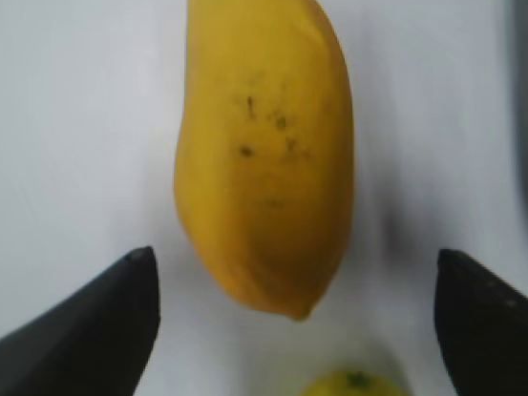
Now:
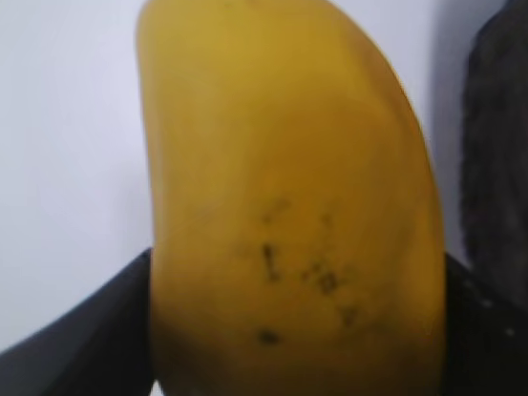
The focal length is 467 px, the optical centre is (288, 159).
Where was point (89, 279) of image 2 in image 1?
[100, 112]
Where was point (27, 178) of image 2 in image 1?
out of view
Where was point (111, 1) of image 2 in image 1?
out of view
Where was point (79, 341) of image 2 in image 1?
on the gripper
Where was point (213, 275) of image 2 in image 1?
moved
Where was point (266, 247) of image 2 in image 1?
moved
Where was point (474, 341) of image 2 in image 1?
on the gripper
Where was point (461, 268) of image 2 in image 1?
on the gripper
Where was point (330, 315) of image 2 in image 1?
moved
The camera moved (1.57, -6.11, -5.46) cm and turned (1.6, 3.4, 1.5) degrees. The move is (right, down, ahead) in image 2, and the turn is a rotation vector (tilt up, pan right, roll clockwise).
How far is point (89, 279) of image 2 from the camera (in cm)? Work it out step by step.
In image 1: (100, 112)
Lens distortion: small
Without the rotation = (100, 112) rotated by (-1.6, -3.4, -1.5) degrees = (66, 129)
Disparity in y = 129 − 279 = -150 px
Pixels from centre = 129 − 159 = -30 px
Depth = (focal length × move down − pixels from centre × move ahead) ÷ disparity = (467 × (-6.11) − (-30) × (-5.46)) ÷ (-150) = (-2853.37 − 163.8) ÷ (-150) = -3017.17 ÷ (-150) = 20.1 cm
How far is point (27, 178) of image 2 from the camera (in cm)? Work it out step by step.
In image 1: out of view, so can't triangulate
Estimated depth ≈ 20.0 cm
